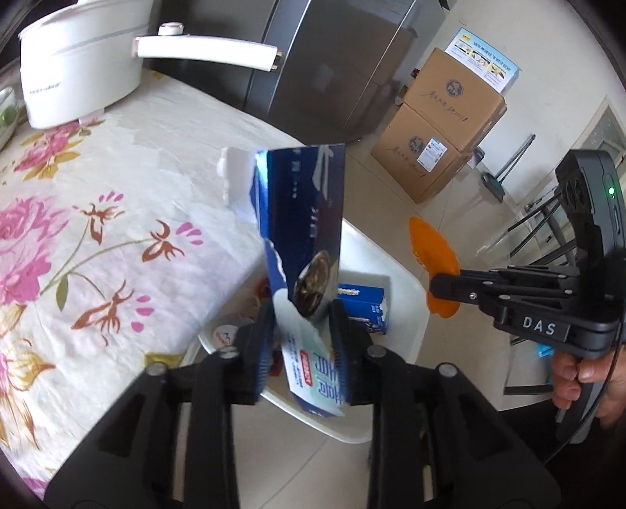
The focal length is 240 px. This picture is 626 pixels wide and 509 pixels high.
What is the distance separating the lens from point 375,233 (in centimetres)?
71.6

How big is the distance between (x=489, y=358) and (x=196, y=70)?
1333 millimetres

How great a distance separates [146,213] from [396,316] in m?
0.337

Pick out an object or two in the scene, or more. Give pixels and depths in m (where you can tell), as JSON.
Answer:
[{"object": "floral cloth", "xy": [98, 235], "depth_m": 0.137}, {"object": "white electric pot", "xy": [82, 66]}, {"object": "white bin", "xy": [395, 274], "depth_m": 0.304}]

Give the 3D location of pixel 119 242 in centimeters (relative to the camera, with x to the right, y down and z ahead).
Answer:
(-13.7, -0.3, 14.2)

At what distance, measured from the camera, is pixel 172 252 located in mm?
155

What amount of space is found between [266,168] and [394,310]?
319 mm

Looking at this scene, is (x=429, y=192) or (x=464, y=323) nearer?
(x=464, y=323)

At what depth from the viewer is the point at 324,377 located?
0.324 feet

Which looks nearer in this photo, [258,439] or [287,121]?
[258,439]

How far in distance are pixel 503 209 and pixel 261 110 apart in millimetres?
2376

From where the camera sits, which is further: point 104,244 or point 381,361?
point 104,244

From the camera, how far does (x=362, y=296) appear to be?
0.942 feet

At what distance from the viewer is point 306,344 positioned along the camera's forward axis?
0.098 m

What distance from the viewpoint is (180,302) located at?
0.138 meters

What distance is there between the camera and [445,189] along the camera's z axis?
46.28 inches

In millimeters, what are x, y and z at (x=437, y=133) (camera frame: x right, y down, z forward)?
(511, -429, 738)

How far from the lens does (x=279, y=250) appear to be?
0.087 m
